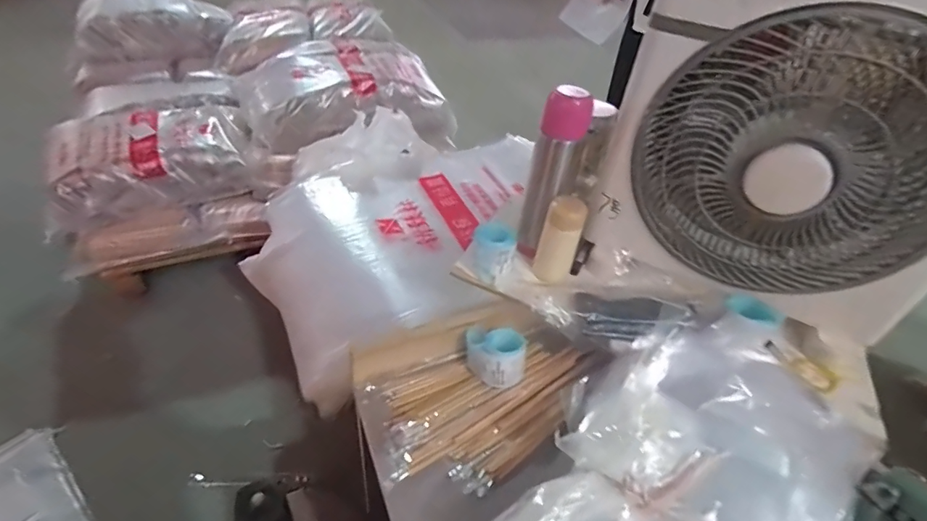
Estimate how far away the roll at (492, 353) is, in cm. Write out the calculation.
Opposite edges: (499, 327), (499, 389)
Real size ≈ 8.0 cm
Size in the image = 389 - 327 = 62 px
Focal length ≈ 470 px
Depth = focal length · real size / size in the image = 470 · 8.0 / 62 = 60.6 cm
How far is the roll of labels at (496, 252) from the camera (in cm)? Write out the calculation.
Opposite edges: (493, 220), (493, 284)
Real size ≈ 9.1 cm
Size in the image = 284 - 220 = 64 px
Depth = focal length · real size / size in the image = 470 · 9.1 / 64 = 66.8 cm
